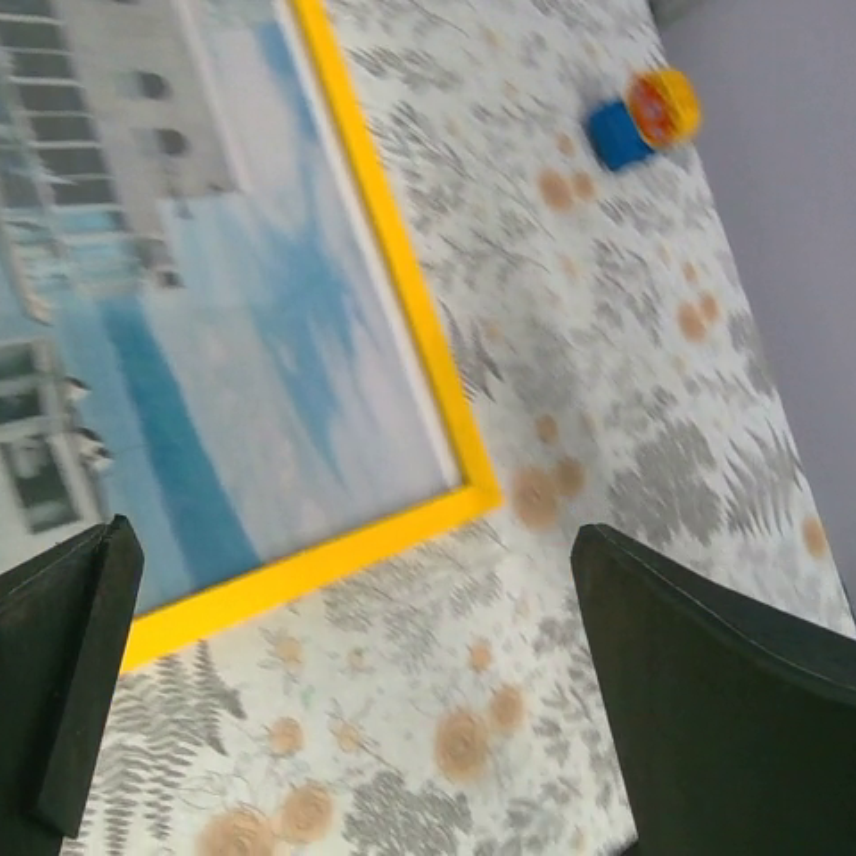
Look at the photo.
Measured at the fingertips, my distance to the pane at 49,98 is 36.3 cm.
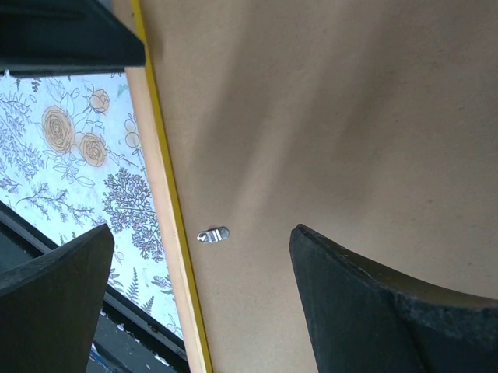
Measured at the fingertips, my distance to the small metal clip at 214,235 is 7.8 cm.
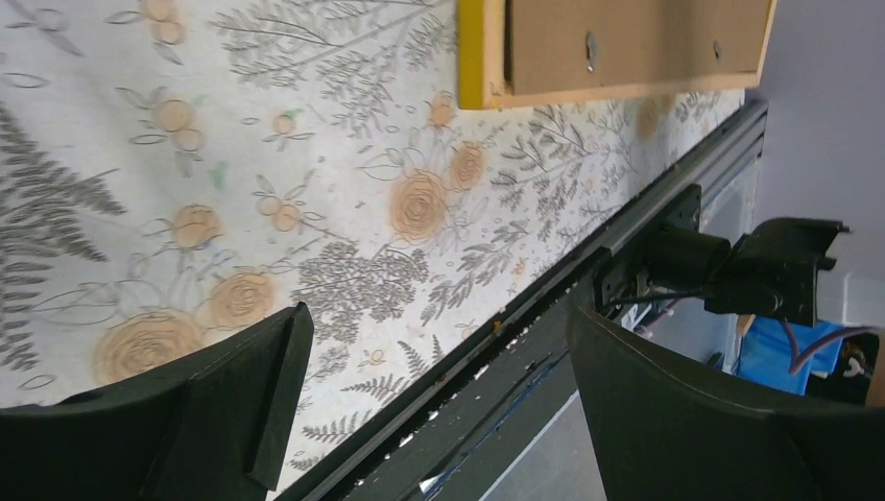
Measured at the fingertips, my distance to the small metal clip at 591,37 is 22.7 cm.
